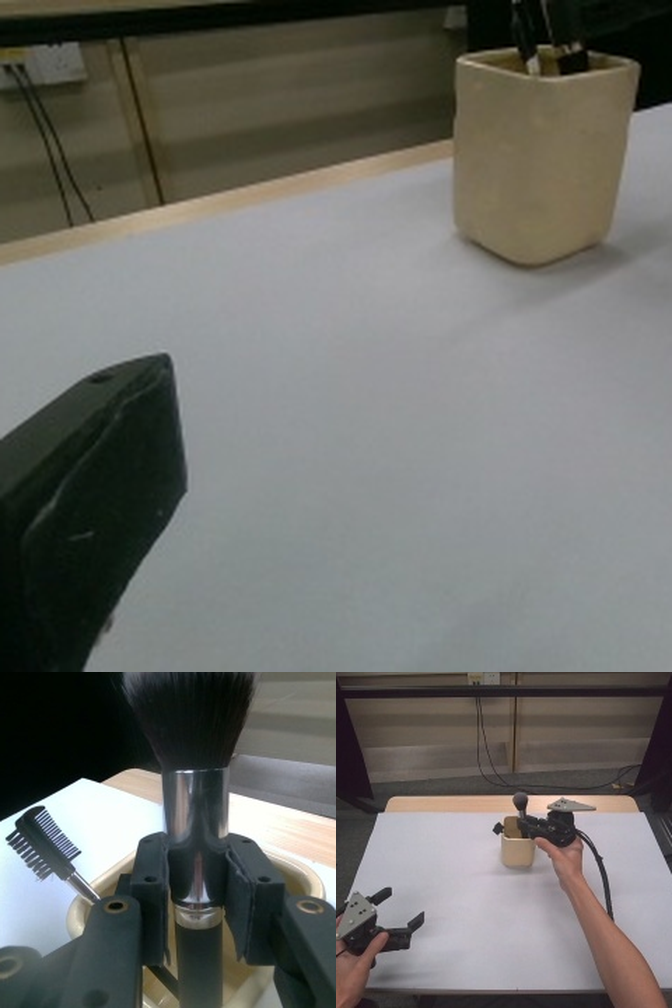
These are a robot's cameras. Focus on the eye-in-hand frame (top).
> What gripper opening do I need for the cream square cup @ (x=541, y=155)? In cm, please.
9.7 cm
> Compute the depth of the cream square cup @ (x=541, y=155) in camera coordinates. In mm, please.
319 mm
